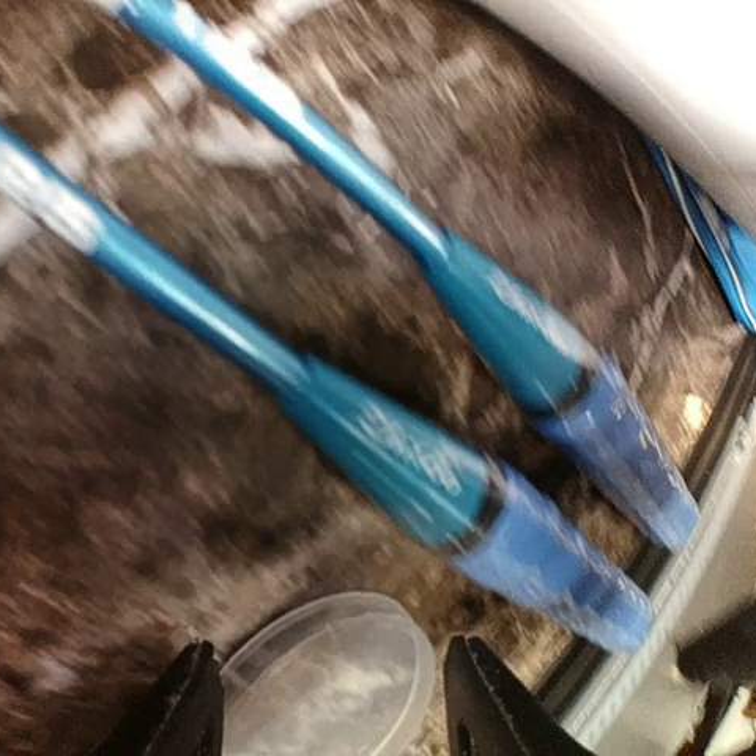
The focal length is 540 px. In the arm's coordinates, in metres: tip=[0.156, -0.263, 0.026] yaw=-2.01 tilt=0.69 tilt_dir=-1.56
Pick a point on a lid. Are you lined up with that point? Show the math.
Lid: at (333, 681)
Where the gripper would land, going straight down: (289, 630)
Offset right in the picture ~ 0.011 m
Offset up in the picture ~ -0.020 m
Picture right, in the arm's axes = (cos(yaw), sin(yaw)) = (cos(-2.01), sin(-2.01)) = (-0.425, -0.905)
Picture up, in the arm's axes = (-sin(yaw), cos(yaw)) = (0.905, -0.425)
Move = offset right * picture right + offset up * picture up = 0.011 * (-0.425, -0.905) + (-0.020) * (0.905, -0.425) = (-0.023, -0.001) m
Goal = tip + move = (0.156, -0.263) + (-0.023, -0.001) = (0.133, -0.264) m
Length of the move = sqrt((-0.023)**2 + (-0.001)**2) = 0.023 m
Lined up (within 0.02 m)? 0.023 >= 0.02, so no
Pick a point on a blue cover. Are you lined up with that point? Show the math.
Blue cover: at (750, 271)
Where the gripper would land, going straight down: (289, 630)
Offset right in the picture ~ 0.306 m
Offset up in the picture ~ 0.091 m
Picture right, in the arm's axes = (cos(yaw), sin(yaw)) = (cos(-2.01), sin(-2.01)) = (-0.425, -0.905)
Picture up, in the arm's axes = (-sin(yaw), cos(yaw)) = (0.905, -0.425)
Move = offset right * picture right + offset up * picture up = 0.306 * (-0.425, -0.905) + 0.091 * (0.905, -0.425) = (-0.048, -0.316) m
Goal = tip + move = (0.156, -0.263) + (-0.048, -0.316) = (0.108, -0.579) m
Length of the move = sqrt((-0.048)**2 + (-0.316)**2) = 0.320 m
Lined up (within 0.02 m)? 0.320 >= 0.02, so no
